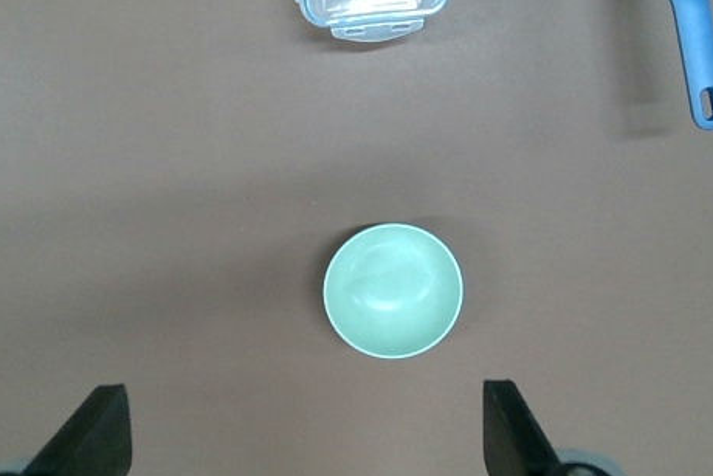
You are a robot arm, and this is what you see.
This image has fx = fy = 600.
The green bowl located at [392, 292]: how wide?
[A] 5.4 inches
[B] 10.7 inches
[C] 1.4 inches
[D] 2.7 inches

[A]

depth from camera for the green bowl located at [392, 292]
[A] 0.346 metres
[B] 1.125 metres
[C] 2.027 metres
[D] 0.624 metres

[D]

